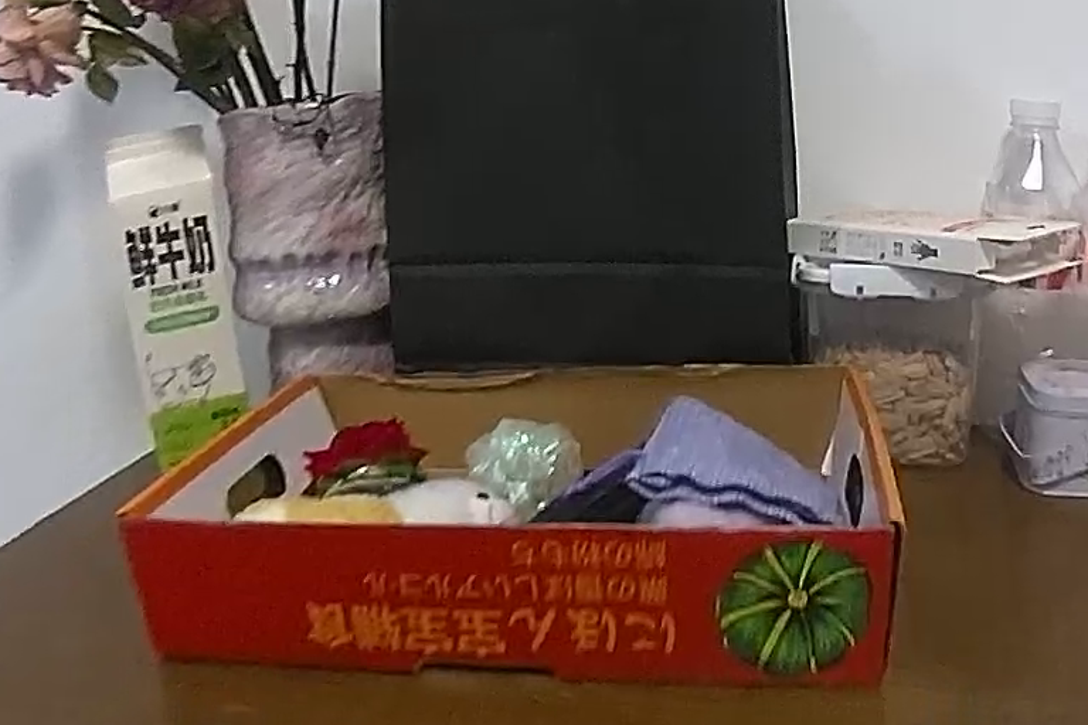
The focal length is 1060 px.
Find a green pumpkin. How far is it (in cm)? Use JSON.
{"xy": [794, 606], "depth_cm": 38.9}
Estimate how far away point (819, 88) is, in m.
0.642
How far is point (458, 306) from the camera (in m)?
0.642
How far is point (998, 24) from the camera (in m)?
0.594
